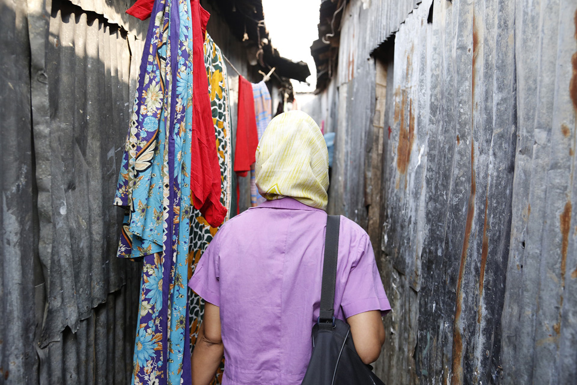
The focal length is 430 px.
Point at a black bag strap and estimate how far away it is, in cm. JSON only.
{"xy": [329, 272], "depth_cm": 111.7}
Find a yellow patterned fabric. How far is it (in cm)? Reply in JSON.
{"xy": [293, 160], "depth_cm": 119.3}
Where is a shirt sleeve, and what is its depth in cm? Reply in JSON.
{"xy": [364, 284], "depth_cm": 112.8}
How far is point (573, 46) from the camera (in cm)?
84.8
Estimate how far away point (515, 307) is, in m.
0.981
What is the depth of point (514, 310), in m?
0.985
